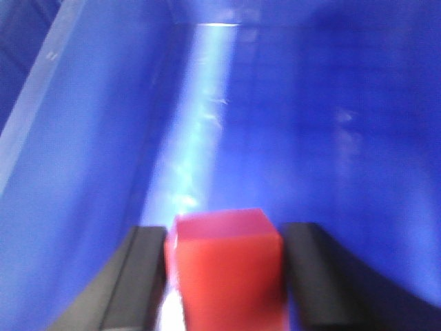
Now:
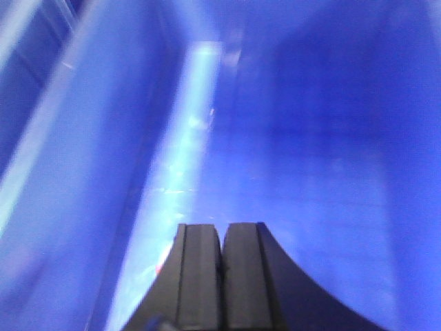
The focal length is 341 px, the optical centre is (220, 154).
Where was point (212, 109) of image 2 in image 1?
[225, 98]
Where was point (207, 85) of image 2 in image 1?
[219, 66]
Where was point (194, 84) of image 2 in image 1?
[204, 65]
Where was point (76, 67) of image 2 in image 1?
[50, 71]
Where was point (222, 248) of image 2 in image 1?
on the gripper
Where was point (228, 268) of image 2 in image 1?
on the gripper
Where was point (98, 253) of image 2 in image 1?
hidden
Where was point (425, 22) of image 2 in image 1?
out of view
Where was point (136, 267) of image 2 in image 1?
hidden
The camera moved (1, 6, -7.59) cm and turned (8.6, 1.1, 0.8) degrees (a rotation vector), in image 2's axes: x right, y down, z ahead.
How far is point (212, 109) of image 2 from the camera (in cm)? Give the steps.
In image 1: (225, 98)
Lens distortion: small
Without the rotation = (225, 98) rotated by (-8.6, -1.1, -0.8) degrees = (218, 150)
Parallax in y = 150 - 109 = 41 px
Pixels from centre = 150 - 154 = -4 px
Depth = (focal length × move down - pixels from centre × move ahead) / parallax = (341 × 6 - (-4) × (-7.59)) / 41 = (2046 - 30.36) / 41 = 2015.64 / 41 = 49.2 cm
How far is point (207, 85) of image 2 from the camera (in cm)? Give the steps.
In image 1: (219, 66)
Lens distortion: small
Without the rotation = (219, 66) rotated by (-8.6, -1.1, -0.8) degrees = (212, 119)
Parallax in y = 119 - 85 = 34 px
Pixels from centre = 119 - 154 = -35 px
Depth = (focal length × move down - pixels from centre × move ahead) / parallax = (341 × 6 - (-35) × (-7.59)) / 34 = (2046 - 265.65) / 34 = 1780.35 / 34 = 52.4 cm
